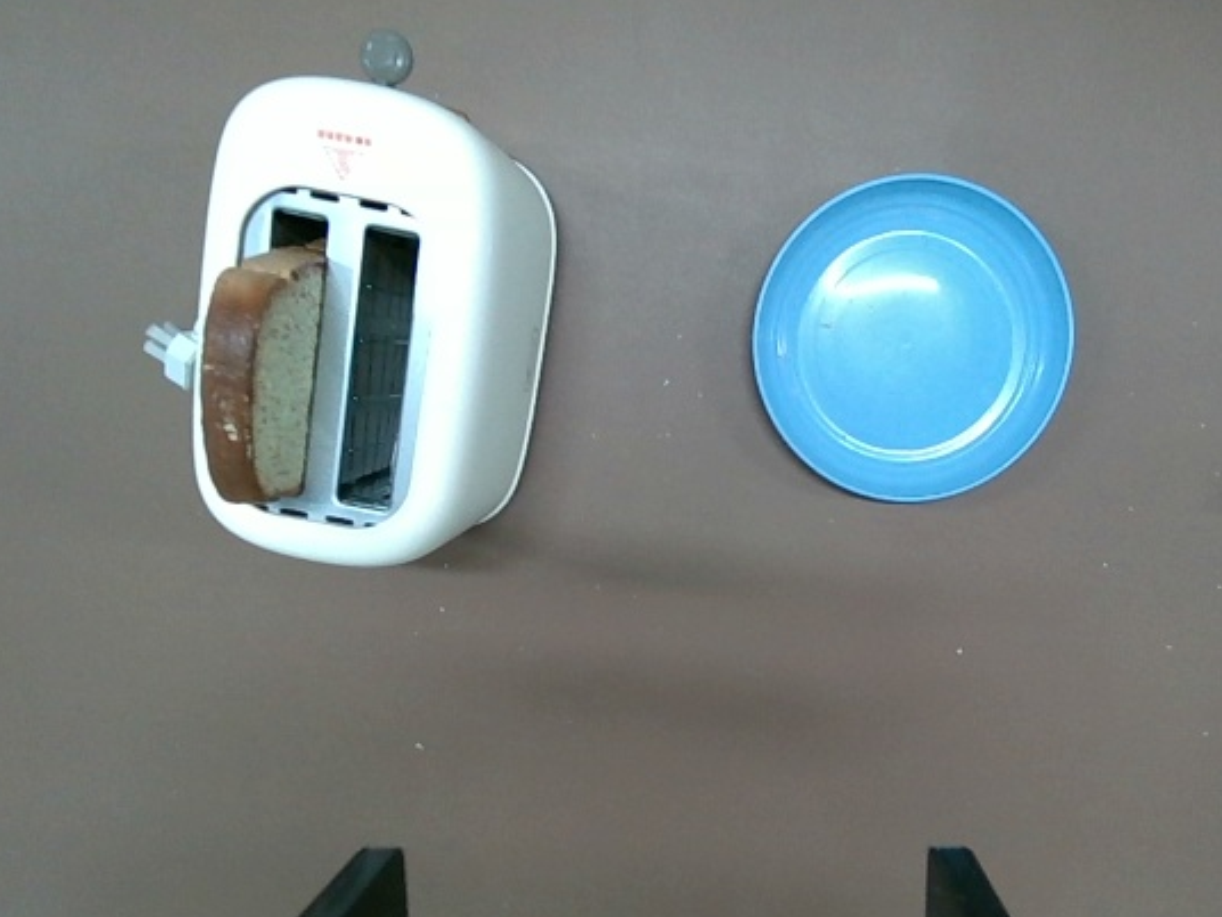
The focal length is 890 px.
which nearer the toaster at pixel (432, 226) vs the blue plate at pixel (913, 322)	The toaster.
object width the blue plate at pixel (913, 322)	19.7cm.
